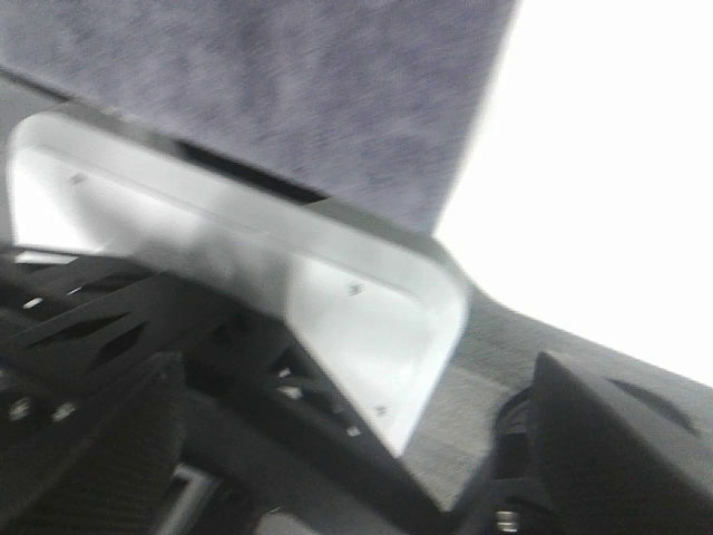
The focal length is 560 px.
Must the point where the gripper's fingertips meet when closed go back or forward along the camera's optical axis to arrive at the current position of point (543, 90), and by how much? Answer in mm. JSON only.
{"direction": "forward", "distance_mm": 88}

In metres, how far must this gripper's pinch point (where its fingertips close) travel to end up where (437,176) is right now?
0.138

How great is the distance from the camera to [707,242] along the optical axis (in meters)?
0.223

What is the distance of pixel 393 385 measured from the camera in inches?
22.49

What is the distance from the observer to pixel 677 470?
0.244 feet

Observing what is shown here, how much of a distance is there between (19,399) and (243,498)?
0.191 metres

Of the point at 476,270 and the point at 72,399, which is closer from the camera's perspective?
the point at 476,270

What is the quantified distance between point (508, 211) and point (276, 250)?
1.012 feet

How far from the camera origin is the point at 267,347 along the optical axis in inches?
19.04

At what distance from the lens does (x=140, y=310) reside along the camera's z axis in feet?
1.428

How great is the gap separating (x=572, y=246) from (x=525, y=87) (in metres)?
0.073

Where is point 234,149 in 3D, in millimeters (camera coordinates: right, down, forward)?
(-57, -46, 260)

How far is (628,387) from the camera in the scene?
1.509m

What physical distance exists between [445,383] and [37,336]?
58.09 inches

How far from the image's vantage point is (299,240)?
0.503 metres

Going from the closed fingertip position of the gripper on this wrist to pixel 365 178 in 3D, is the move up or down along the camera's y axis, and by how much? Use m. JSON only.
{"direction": "up", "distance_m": 0.062}

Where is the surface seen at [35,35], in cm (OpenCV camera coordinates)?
(-14.7, -9.7, 25.7)

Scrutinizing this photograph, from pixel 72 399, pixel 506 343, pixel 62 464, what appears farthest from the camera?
pixel 506 343

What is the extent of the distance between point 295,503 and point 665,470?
0.380 metres

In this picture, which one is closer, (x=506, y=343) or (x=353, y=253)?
(x=353, y=253)

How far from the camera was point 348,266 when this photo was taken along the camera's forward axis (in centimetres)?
50.3

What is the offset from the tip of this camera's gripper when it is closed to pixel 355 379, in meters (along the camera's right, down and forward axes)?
(-0.001, 0.105, 0.458)

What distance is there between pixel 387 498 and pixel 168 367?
29.2cm

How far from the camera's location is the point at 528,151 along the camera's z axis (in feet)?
0.730

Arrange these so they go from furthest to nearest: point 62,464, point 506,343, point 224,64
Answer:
point 506,343 → point 224,64 → point 62,464

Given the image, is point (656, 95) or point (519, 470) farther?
point (519, 470)

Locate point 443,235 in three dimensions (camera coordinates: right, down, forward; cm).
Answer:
(4.0, -0.6, 25.4)
